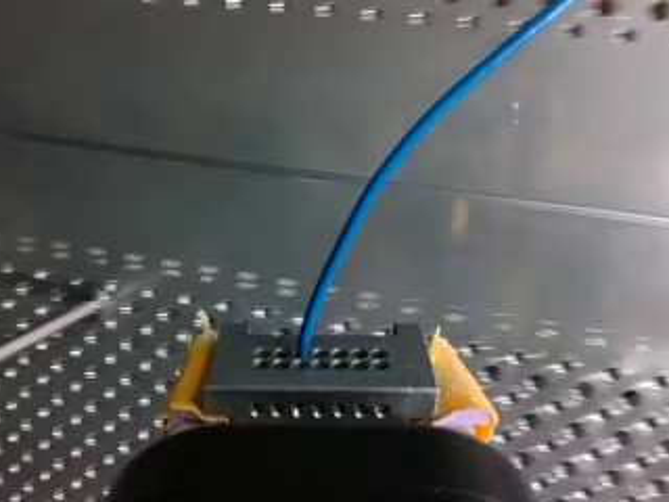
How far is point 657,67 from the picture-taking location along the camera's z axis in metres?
0.254

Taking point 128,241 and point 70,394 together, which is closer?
point 128,241

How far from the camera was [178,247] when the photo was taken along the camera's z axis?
0.308 meters

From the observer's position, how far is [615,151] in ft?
0.864

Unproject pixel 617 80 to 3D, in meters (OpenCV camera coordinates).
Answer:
(0.112, -0.068, 0.258)

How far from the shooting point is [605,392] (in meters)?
0.285

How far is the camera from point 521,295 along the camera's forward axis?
0.283m

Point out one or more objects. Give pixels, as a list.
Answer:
- blue cable (368, 197)
- dark grey connector (320, 375)

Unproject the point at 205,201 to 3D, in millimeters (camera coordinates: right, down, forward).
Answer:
(-62, -24, 300)

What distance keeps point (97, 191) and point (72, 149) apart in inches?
0.92

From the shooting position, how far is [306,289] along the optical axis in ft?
0.985

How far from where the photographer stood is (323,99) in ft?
0.920

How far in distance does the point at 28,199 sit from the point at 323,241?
0.154m

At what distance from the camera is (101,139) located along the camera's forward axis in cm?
30.3

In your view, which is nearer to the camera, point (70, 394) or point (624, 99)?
point (624, 99)

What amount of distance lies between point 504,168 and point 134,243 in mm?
179

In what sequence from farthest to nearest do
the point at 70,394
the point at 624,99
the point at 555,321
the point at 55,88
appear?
the point at 70,394, the point at 55,88, the point at 555,321, the point at 624,99

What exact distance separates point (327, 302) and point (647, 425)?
0.153 metres
